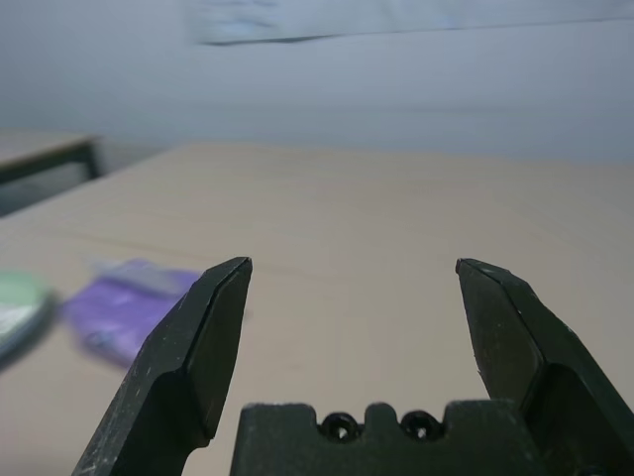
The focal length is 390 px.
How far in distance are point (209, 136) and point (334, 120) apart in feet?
1.705

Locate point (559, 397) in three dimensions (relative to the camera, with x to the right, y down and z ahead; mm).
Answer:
(49, 32, 76)

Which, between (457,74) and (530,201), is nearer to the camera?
(530,201)

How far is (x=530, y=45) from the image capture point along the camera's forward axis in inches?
42.34

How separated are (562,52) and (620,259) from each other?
2.711 feet

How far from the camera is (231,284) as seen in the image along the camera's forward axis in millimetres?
106

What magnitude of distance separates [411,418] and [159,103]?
170.3 centimetres

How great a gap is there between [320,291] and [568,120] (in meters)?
1.072

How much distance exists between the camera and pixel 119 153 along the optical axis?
5.697 ft

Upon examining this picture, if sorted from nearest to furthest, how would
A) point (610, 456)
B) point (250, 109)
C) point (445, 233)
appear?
point (610, 456) → point (445, 233) → point (250, 109)

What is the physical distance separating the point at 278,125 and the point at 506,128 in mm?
756

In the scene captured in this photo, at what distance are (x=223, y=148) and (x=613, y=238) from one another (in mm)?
976

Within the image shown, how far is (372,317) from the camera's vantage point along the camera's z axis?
41.7 cm

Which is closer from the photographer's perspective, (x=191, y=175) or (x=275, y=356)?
(x=275, y=356)

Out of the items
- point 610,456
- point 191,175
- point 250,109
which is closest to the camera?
point 610,456

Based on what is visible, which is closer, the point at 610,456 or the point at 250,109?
the point at 610,456

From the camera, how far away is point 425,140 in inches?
50.58

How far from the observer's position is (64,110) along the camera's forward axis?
171.7cm

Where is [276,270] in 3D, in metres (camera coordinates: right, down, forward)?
(-0.047, 0.045, 0.514)

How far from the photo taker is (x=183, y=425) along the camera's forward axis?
0.081m

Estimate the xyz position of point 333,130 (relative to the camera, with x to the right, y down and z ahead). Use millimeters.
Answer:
(73, -367, 1366)

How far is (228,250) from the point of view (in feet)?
1.872

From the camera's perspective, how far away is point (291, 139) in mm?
1431
